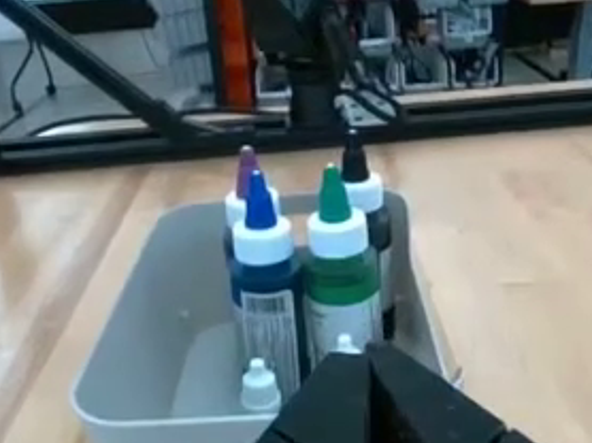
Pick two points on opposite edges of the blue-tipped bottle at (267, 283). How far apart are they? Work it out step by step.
Real span ≈ 3.1 cm
Edges: (234, 288), (301, 280)
Span in the image = √((301 − 234)² + (288 − 280)²) = 67 px
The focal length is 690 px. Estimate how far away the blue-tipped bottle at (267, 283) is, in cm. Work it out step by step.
Distance from the camera = focal length × real span ÷ span in the image = 690 × 3.1 ÷ 67 = 31.9 cm
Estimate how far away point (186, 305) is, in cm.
40.4
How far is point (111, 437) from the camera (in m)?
0.228
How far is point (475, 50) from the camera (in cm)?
221.7
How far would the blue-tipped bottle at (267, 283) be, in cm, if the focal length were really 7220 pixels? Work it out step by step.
Distance from the camera = focal length × real span ÷ span in the image = 7220 × 3.1 ÷ 67 = 334.1 cm
